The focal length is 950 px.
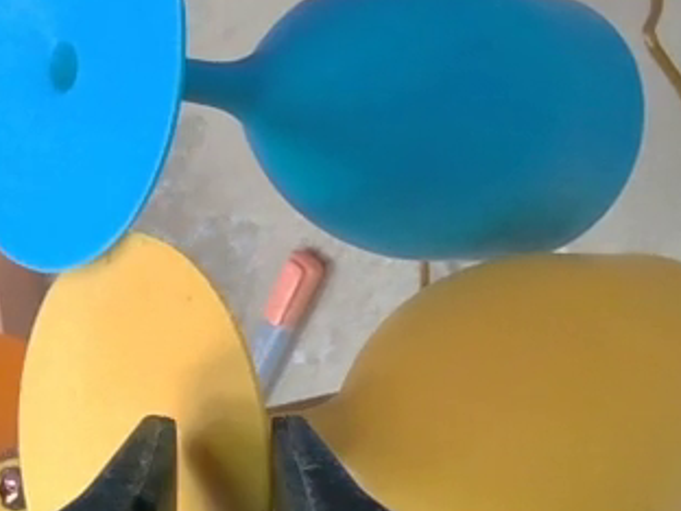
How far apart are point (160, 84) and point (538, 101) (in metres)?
0.117

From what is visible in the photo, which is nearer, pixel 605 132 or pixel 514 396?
pixel 514 396

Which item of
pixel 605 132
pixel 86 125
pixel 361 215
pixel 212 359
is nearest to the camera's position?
pixel 212 359

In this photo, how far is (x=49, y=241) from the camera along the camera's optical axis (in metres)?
0.167

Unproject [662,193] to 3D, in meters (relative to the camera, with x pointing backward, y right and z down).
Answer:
(-0.444, 0.142, -0.027)

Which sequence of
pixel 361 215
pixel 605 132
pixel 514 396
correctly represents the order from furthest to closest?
pixel 605 132 > pixel 361 215 > pixel 514 396

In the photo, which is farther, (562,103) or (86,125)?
(562,103)

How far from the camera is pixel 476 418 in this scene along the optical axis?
197mm

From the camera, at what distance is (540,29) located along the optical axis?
244 mm

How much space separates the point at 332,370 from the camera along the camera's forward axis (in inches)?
21.97

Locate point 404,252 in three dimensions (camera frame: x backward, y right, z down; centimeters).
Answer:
(-24.2, 1.5, 0.0)

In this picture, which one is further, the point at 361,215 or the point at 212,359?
the point at 361,215

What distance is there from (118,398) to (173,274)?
25mm

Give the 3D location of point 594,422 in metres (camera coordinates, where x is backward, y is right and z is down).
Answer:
(-0.207, 0.053, 0.036)

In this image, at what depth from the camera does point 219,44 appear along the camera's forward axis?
1.969 feet

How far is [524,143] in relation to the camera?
23.7 centimetres

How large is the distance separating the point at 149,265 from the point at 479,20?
114 mm

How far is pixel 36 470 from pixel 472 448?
88 millimetres

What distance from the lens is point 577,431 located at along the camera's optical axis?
205mm

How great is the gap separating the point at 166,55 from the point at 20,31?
0.041 meters

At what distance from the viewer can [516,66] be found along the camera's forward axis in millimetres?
234

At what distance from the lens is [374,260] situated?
538 millimetres

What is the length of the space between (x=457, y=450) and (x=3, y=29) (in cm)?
12.1
